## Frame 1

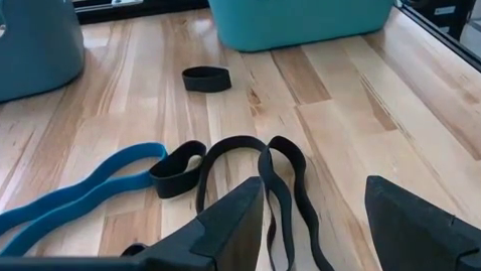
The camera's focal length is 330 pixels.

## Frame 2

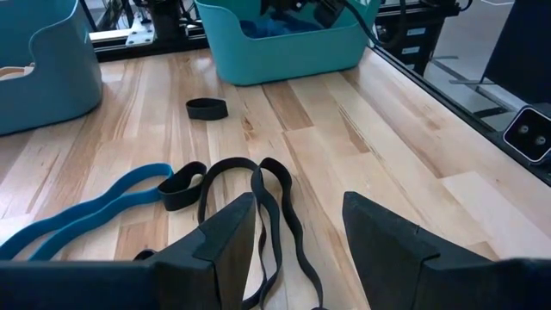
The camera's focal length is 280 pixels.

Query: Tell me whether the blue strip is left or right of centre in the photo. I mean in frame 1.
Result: left
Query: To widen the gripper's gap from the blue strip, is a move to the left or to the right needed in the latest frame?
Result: right
